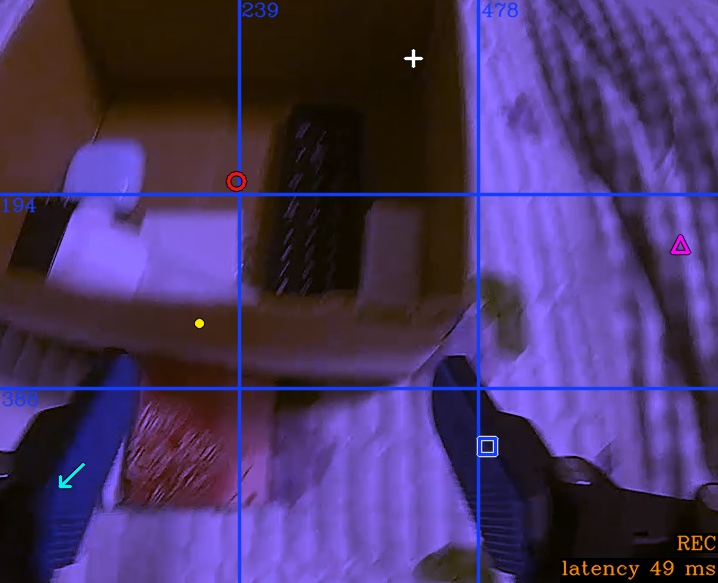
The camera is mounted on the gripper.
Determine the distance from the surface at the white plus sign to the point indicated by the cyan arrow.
roughly 27.6 cm

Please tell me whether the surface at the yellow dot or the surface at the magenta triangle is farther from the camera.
the surface at the magenta triangle

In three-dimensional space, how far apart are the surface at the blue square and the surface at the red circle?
roughly 23.8 cm

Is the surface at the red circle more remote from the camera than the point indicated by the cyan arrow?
yes

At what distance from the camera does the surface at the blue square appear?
roughly 8.8 cm

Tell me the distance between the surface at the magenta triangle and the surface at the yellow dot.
roughly 23.5 cm

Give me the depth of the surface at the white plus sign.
roughly 28.1 cm

